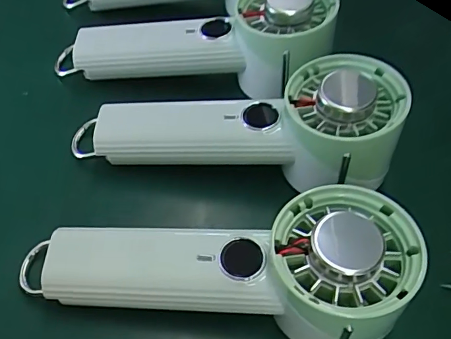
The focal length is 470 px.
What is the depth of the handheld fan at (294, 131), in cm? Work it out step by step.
Opposite edges: (72, 137), (404, 127)
Real size ~ 19.6 cm
Size in pixels = sqrt((404 - 72)**2 + (137 - 127)**2) = 332 px
Depth = focal length * real size / size in pixels = 470 * 19.6 / 332 = 27.7 cm
